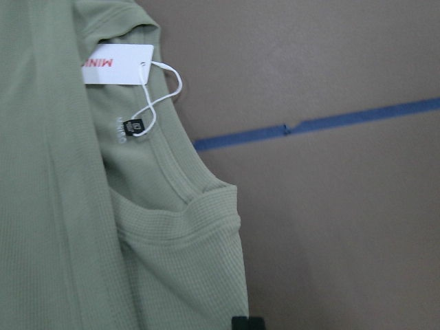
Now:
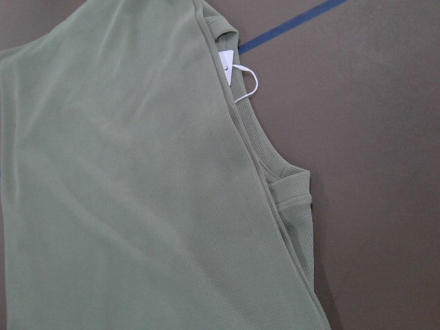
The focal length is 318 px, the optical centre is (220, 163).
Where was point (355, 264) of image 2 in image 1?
out of view
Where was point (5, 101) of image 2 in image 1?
out of view
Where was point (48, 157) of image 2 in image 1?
out of view
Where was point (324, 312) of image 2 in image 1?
out of view
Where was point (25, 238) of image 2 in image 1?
out of view
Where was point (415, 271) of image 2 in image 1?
out of view
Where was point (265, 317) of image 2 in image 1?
out of view
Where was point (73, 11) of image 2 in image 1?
out of view
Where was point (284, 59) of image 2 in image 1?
[366, 156]
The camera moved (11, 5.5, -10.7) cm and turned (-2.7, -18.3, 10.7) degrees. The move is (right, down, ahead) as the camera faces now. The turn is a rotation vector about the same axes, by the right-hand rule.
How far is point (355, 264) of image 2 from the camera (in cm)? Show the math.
Same point in image 1: out of view, so can't triangulate
Estimated depth ≈ 22.7 cm
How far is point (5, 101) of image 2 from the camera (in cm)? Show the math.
Same point in image 1: out of view, so can't triangulate
Estimated depth ≈ 46.6 cm
